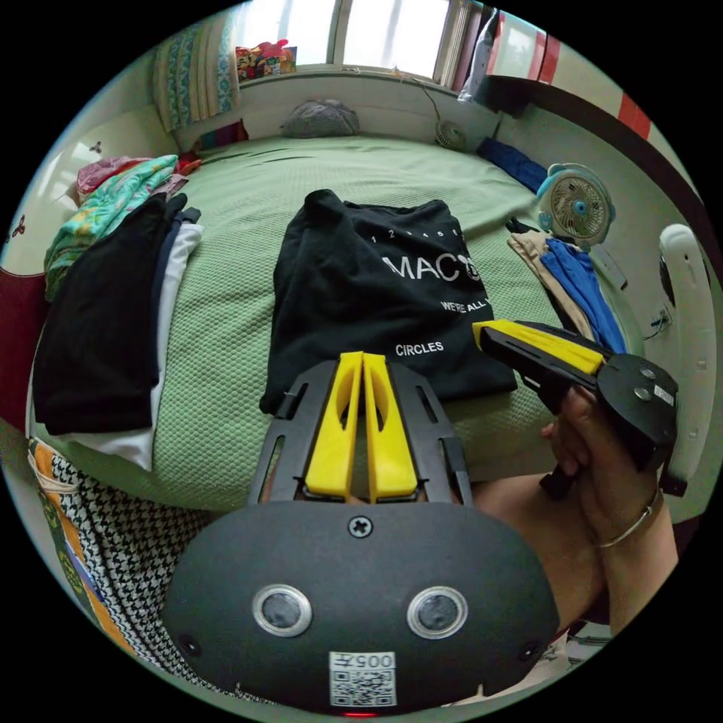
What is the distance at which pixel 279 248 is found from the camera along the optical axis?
27.6 cm

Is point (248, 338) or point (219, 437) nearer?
point (219, 437)

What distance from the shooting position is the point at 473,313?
25.6cm

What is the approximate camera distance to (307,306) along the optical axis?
0.738 feet

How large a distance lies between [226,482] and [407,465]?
22.1 centimetres

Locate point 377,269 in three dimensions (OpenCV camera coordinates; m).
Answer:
(0.014, -0.117, 0.241)

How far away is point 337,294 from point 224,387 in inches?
6.55

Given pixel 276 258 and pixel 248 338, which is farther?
pixel 276 258

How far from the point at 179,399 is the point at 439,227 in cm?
43.6

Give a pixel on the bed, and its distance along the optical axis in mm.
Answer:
(225, 316), 229 mm

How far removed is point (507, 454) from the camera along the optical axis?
0.23 meters

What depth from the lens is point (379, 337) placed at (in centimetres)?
22.1

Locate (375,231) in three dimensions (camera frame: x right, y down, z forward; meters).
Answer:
(0.013, -0.197, 0.274)

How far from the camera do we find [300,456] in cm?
7.0

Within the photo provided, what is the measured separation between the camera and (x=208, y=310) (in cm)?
22.6

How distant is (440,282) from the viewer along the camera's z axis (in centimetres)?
26.1

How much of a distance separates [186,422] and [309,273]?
0.23 m
